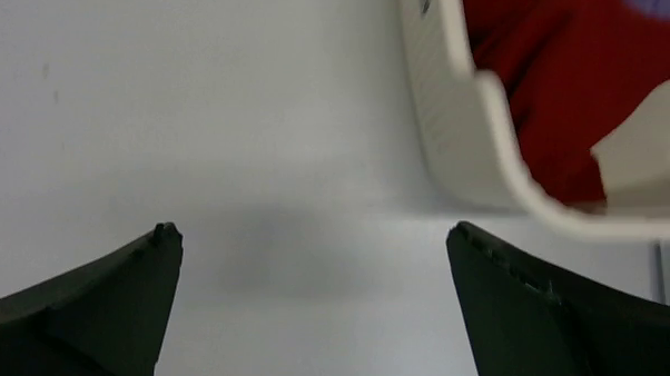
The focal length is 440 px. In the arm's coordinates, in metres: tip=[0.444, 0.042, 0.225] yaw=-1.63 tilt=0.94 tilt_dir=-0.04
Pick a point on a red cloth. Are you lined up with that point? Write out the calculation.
Red cloth: pixel (577, 59)
Spot straight below the gripper: (323, 217)
Gap right in the picture ≈ 0.143 m
Gap up in the picture ≈ 0.088 m
Picture right, in the arm's axes = (cos(yaw), sin(yaw)) = (cos(-1.63), sin(-1.63)) = (-0.059, -0.998)
Picture up, in the arm's axes = (-sin(yaw), cos(yaw)) = (0.998, -0.059)
Move = gap right * picture right + gap up * picture up = 0.143 * (-0.059, -0.998) + 0.088 * (0.998, -0.059) = (0.079, -0.148) m
Goal = tip + move = (0.444, 0.042) + (0.079, -0.148) = (0.523, -0.106) m
Distance to move = sqrt(0.079^2 + (-0.148)^2) = 0.168 m
Lined up (within 0.02 m)? 0.168 >= 0.02, so no
